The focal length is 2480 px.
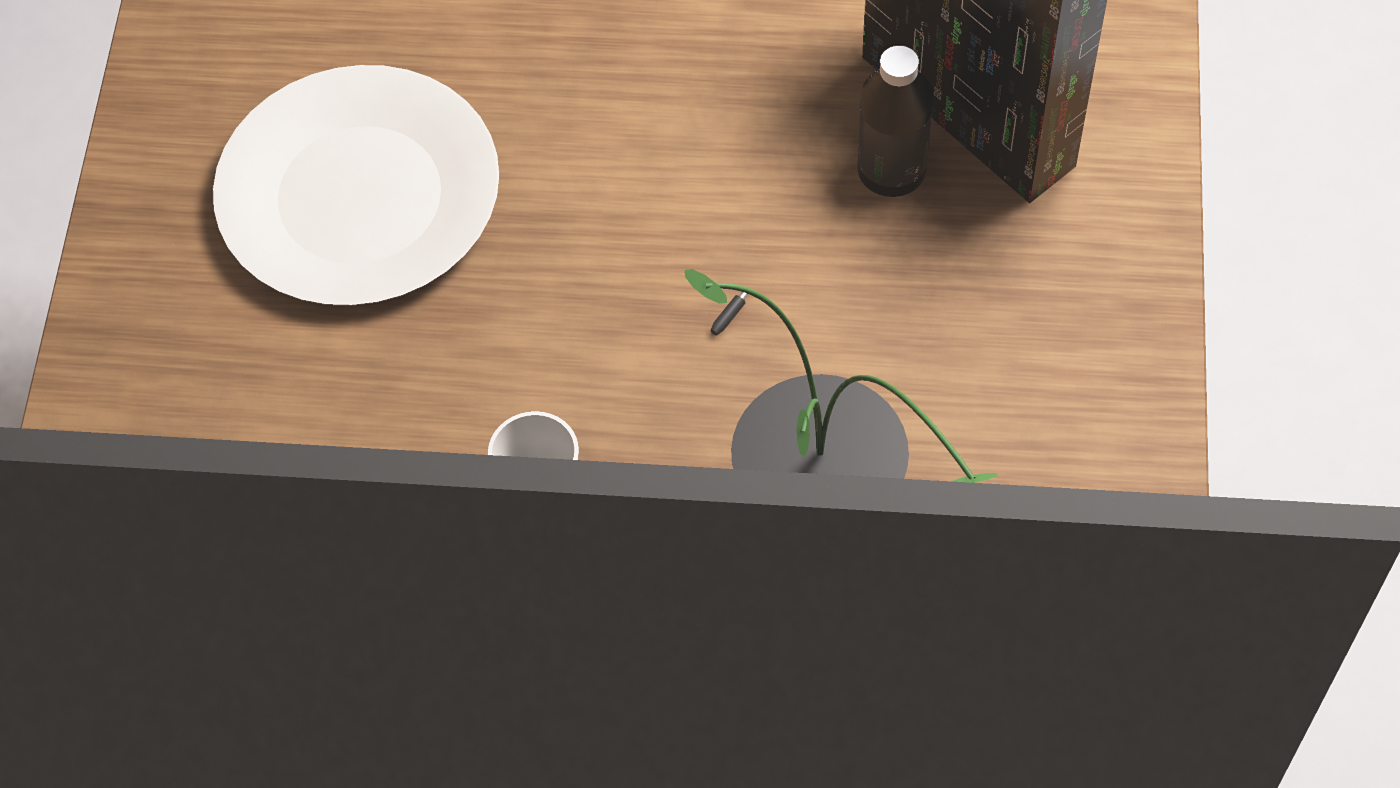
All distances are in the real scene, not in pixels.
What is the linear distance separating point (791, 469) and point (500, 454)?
0.227 metres

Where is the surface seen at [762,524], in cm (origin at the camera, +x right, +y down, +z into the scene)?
(3.4, 7.1, 134.2)

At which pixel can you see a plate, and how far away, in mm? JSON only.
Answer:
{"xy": [356, 184], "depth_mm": 2103}

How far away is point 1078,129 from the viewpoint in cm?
204.0

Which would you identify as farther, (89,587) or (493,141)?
(493,141)

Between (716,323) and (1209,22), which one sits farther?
(1209,22)

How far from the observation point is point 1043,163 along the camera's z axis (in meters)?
2.038

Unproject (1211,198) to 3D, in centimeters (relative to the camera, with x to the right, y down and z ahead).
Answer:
(58.2, -22.2, 282.7)

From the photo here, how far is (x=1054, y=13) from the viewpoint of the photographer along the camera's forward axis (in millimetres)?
1858

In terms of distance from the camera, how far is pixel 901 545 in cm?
135.2

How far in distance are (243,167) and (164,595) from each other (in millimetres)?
686

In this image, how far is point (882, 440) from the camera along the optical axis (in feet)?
6.048

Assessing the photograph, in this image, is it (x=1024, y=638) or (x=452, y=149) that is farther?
(x=452, y=149)

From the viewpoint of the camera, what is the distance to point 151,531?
141.3 centimetres

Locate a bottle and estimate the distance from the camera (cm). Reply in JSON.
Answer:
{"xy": [894, 125], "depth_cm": 199.6}

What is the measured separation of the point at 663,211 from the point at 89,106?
3.633 ft

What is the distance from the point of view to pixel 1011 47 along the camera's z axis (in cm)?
194.0

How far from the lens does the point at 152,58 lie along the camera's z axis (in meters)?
2.178

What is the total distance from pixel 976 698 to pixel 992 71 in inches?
25.12
